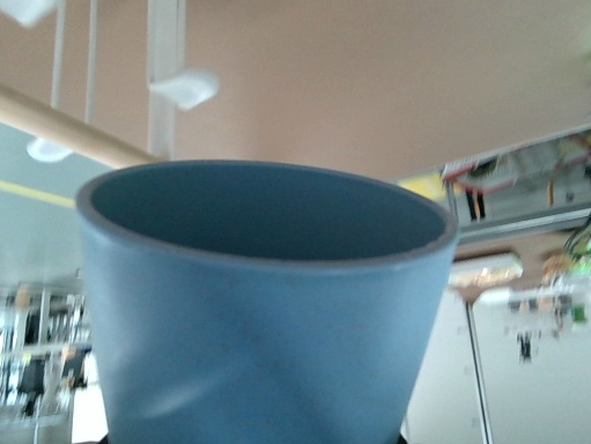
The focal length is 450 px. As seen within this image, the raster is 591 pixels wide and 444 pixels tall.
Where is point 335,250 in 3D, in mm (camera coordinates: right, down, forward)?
(13, 9, 139)

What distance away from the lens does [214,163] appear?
135 mm

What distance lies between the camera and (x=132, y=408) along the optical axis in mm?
94

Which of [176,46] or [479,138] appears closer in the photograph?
[176,46]

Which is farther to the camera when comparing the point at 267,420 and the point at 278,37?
the point at 278,37

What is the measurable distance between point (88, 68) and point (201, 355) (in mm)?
392

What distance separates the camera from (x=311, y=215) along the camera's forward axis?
0.465ft

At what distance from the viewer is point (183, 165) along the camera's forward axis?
0.425ft

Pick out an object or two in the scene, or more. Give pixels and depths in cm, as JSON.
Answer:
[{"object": "cup", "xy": [263, 339], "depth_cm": 7.8}]

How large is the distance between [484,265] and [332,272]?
1332 mm

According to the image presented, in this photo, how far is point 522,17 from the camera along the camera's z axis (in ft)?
1.280

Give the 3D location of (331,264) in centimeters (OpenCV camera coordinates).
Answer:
(0.6, 0.7, 7.5)

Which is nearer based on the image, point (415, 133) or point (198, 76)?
point (198, 76)

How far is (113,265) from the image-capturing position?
0.081m

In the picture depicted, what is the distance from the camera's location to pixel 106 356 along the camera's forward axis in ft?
0.308

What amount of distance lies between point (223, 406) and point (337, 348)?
0.082 feet

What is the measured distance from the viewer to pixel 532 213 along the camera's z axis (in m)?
1.132

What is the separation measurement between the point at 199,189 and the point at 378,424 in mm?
81
